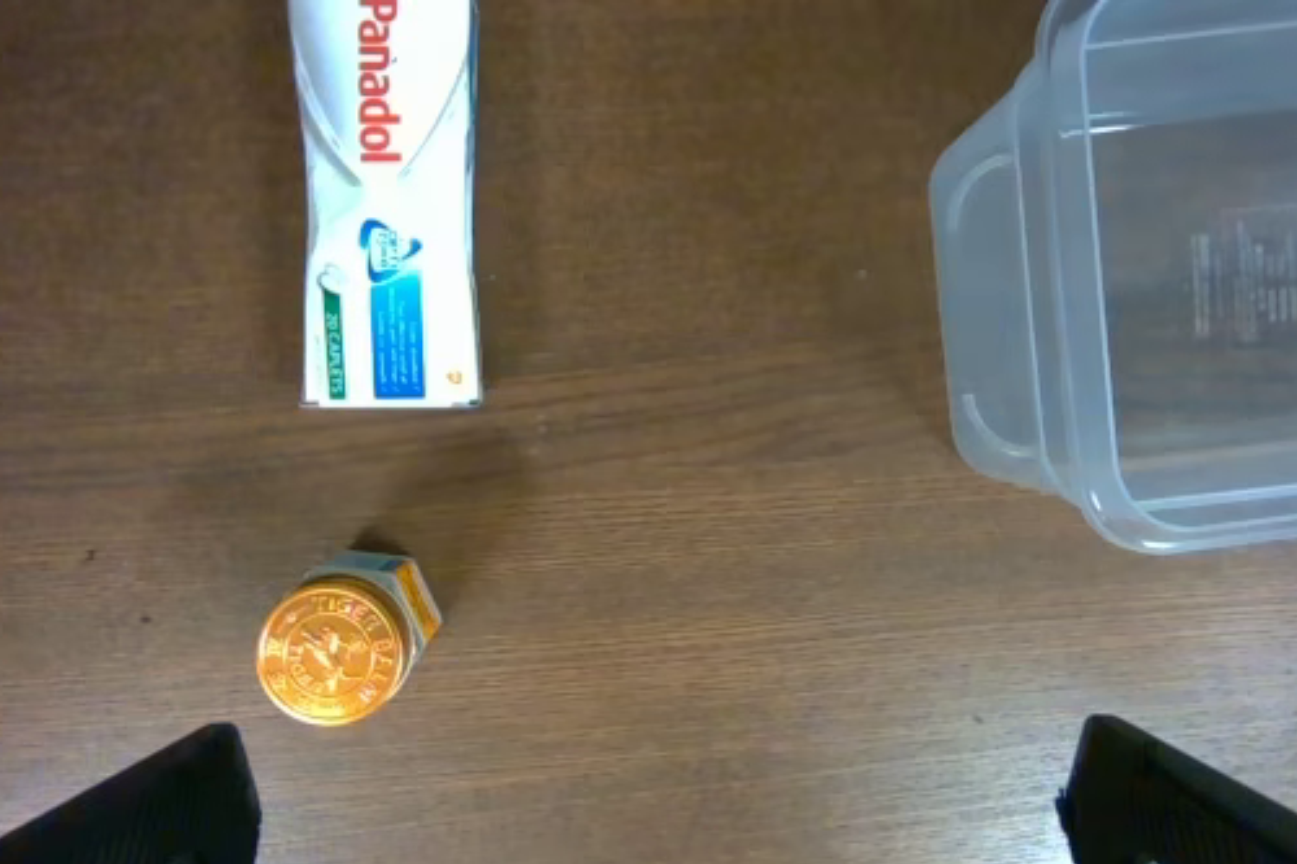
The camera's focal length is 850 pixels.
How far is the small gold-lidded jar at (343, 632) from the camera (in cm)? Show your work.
Real span ≈ 3.7 cm
Edge pixels: (299, 588), (398, 687)
Span in pixels = √((398 − 299)² + (687 − 588)²) = 140 px
Distance = focal length × real span ÷ span in pixels = 850 × 3.7 ÷ 140 = 22.5 cm
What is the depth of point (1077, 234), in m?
0.191
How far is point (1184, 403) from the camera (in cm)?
29.3
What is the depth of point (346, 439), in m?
0.270
